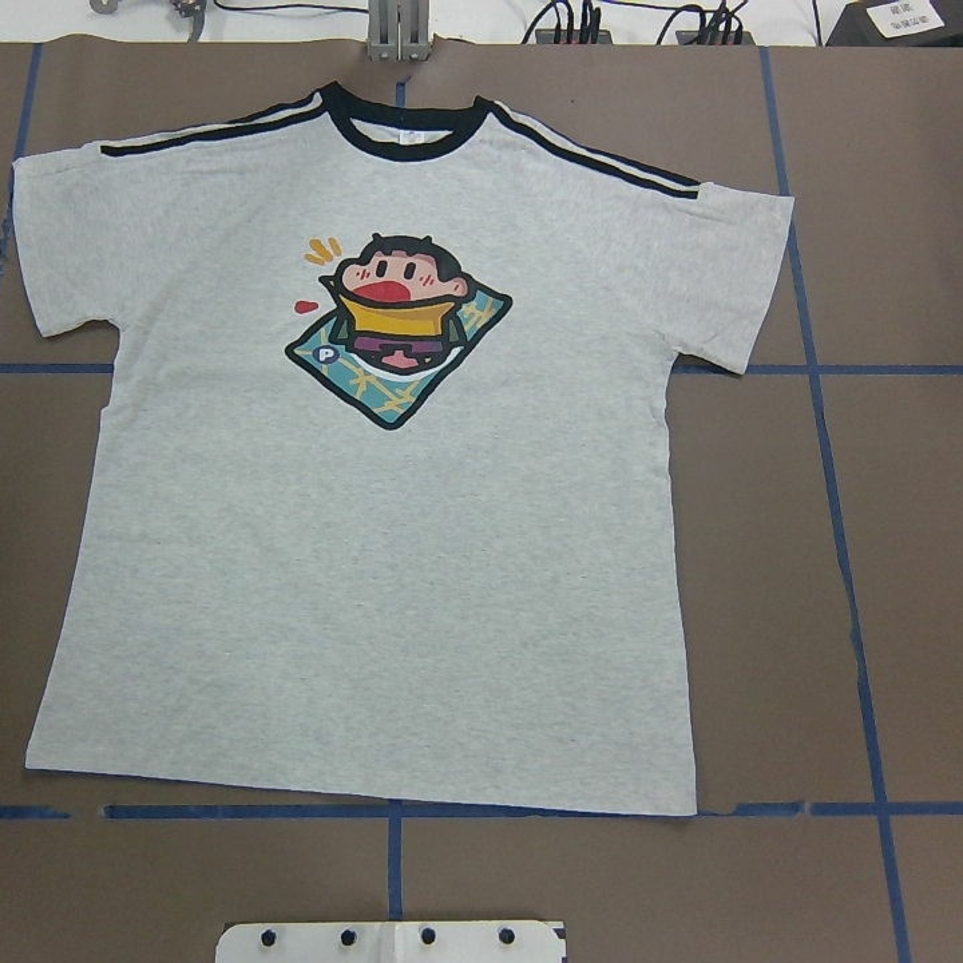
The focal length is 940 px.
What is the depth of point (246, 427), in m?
0.875
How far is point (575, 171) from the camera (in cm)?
97.7
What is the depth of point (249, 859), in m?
0.741
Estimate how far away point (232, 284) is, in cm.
92.9
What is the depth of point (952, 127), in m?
1.018
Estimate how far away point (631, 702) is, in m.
0.789
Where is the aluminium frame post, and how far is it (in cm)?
(397, 28), 98.7 cm
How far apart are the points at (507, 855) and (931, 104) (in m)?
0.906
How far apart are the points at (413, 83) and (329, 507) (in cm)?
49.4
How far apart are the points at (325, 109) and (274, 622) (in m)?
0.553
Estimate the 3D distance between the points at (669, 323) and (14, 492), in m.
0.639
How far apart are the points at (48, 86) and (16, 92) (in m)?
0.038
